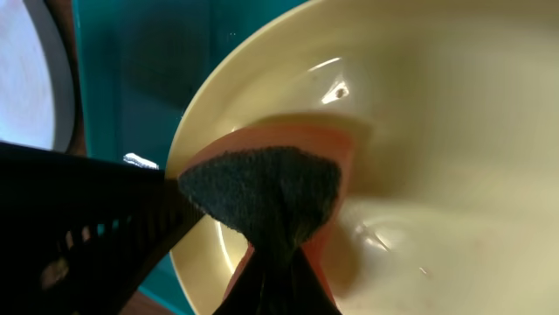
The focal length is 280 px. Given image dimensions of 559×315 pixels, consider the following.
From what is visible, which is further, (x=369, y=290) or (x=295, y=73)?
(x=369, y=290)

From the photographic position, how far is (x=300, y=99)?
0.116 metres

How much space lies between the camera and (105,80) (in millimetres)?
183

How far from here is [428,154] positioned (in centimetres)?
11.3

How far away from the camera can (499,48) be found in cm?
9.0

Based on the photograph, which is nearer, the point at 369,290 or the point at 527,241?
the point at 527,241

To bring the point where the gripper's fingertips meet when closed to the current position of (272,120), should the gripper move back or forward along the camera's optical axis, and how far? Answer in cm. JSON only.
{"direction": "forward", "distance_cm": 2.7}

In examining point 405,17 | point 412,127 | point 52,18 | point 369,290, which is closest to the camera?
point 405,17

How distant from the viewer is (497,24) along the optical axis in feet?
0.285

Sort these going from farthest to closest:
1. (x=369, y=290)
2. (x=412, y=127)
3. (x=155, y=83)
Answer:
1. (x=155, y=83)
2. (x=369, y=290)
3. (x=412, y=127)

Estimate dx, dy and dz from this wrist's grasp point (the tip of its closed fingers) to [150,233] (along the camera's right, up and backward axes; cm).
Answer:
(-4.9, 0.5, -1.5)

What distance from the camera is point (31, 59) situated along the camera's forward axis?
0.673ft

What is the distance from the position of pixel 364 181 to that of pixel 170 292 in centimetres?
17.1

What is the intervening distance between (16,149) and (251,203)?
0.069m

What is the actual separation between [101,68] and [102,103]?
0.023m

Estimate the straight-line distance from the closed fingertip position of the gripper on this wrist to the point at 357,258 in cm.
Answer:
5.4

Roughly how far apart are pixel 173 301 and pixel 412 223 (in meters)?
0.174

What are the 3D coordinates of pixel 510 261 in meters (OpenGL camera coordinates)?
(0.093, -0.042, -0.111)

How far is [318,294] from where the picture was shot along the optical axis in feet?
0.202

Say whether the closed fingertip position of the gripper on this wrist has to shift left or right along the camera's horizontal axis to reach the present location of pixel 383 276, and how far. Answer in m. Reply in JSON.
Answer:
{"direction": "right", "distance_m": 0.050}

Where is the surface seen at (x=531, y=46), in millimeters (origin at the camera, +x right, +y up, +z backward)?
(79, 34, -87)

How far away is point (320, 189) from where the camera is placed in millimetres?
85

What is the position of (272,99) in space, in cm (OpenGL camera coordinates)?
(-0.2, 2.3, -11.6)

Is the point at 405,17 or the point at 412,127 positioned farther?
the point at 412,127

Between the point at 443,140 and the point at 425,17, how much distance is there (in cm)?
4.6

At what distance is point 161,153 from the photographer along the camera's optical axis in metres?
0.188

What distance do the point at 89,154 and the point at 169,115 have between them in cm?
7.3
